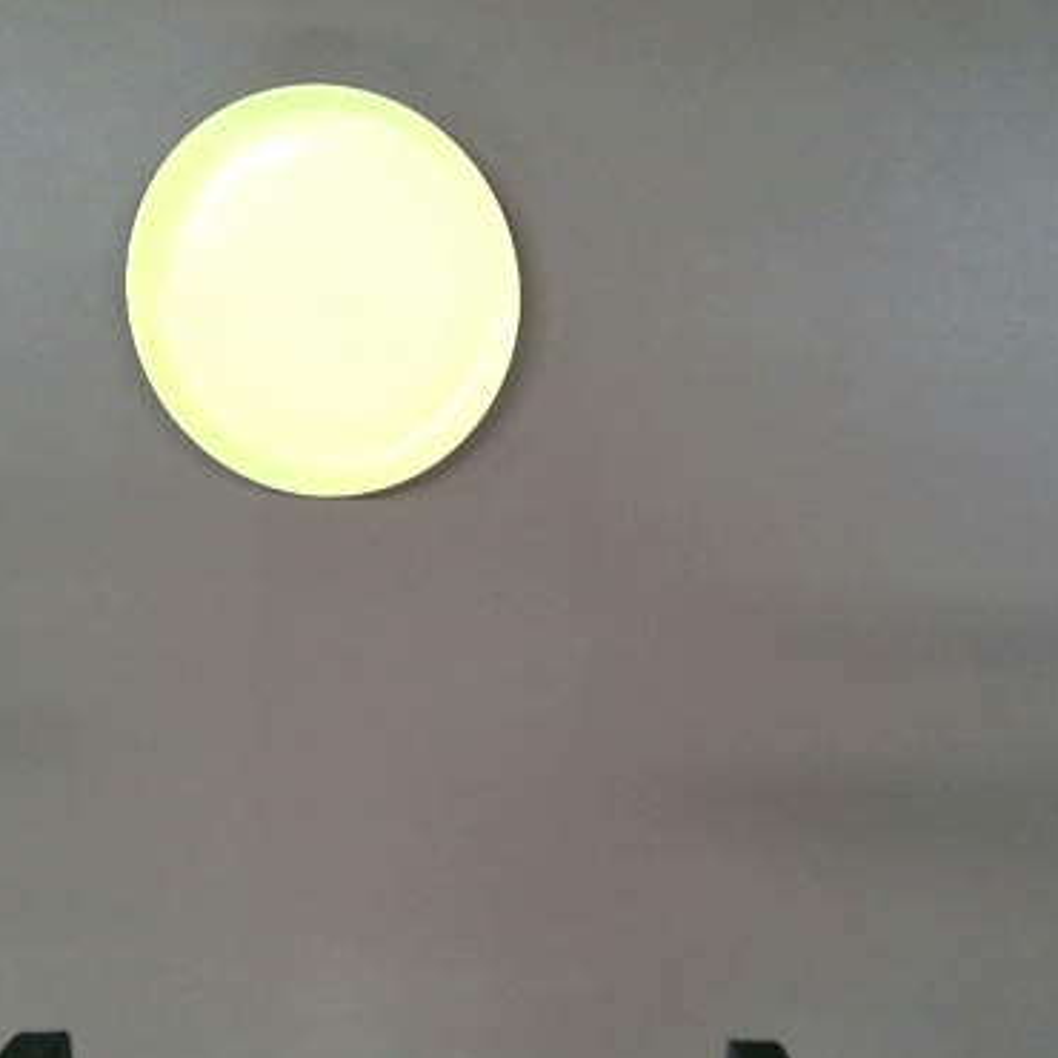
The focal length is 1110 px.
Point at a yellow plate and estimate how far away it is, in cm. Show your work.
Position in the image: (321, 253)
Endpoints: (323, 87), (323, 496)
Size in pixels = 496 - 87 = 409 px
True size ≈ 18.6 cm
Distance = focal length * true size / size in pixels = 1110 * 18.6 / 409 = 50.5 cm
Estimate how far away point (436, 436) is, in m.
0.543
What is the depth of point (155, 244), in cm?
51.9
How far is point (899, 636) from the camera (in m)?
0.579
